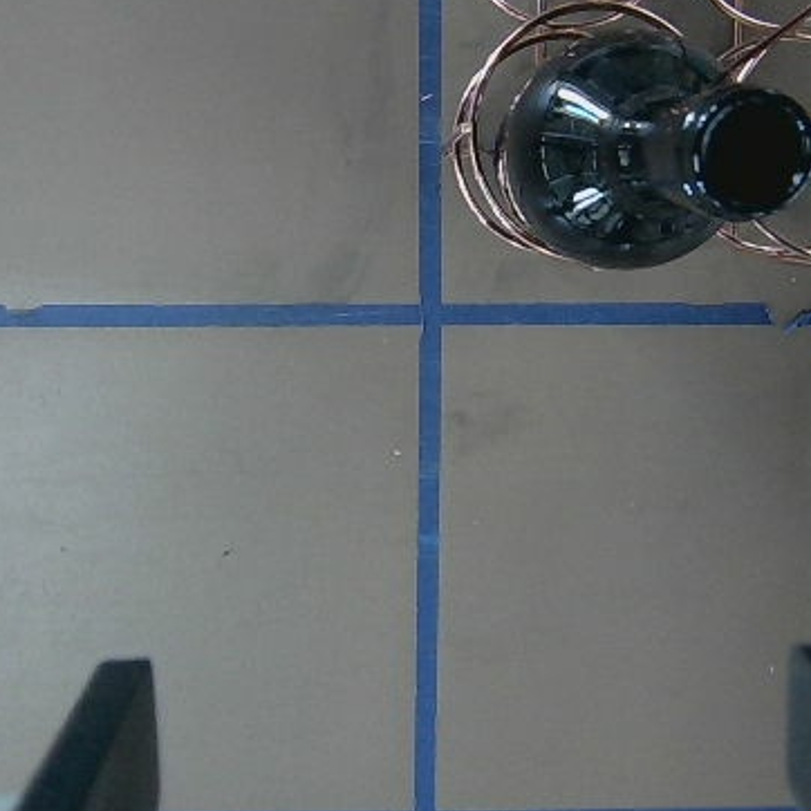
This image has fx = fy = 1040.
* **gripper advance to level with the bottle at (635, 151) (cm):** 11.1
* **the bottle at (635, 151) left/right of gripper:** right
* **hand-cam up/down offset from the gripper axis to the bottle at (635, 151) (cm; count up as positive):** +8.4
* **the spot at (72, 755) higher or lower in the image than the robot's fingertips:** lower
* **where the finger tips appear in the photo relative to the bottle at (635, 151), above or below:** below
